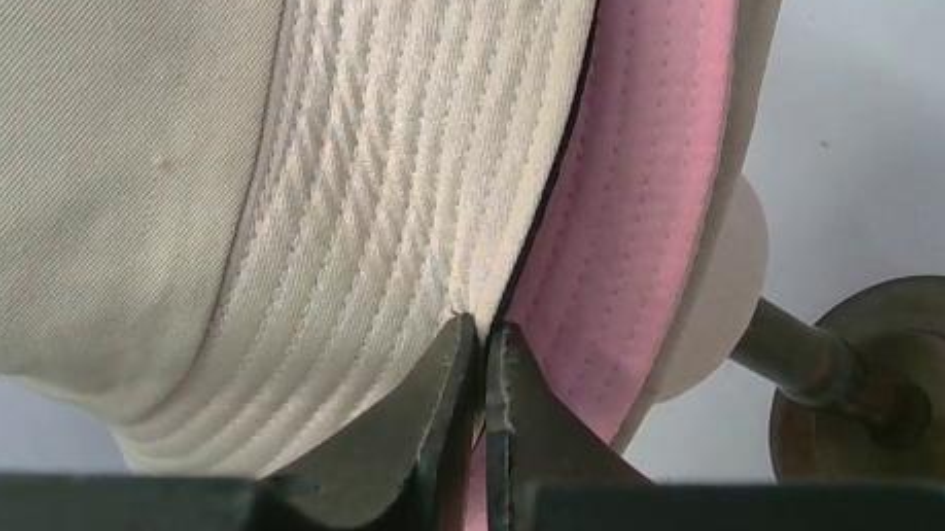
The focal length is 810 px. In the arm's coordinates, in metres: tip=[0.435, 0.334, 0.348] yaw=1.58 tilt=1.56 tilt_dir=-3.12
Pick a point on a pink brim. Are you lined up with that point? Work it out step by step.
Pink brim: at (598, 291)
Going straight down, the gripper lands at: (593, 392)
Offset right in the image ≈ 0.010 m
Offset up in the image ≈ 0.016 m
Image right, in the arm's axes = (cos(yaw), sin(yaw)) = (cos(1.58), sin(1.58)) = (-0.009, 1.000)
Image up, in the arm's axes = (-sin(yaw), cos(yaw)) = (-1.000, -0.009)
Move = offset right * image right + offset up * image up = 0.010 * (-0.009, 1.000) + 0.016 * (-1.000, -0.009) = (-0.016, 0.010) m
Goal = tip + move = (0.435, 0.334) + (-0.016, 0.010) = (0.419, 0.344) m
Length of the move = sqrt((-0.016)^2 + 0.010^2) = 0.019 m
Lined up (within 0.02 m)? 0.019 < 0.02, so yes
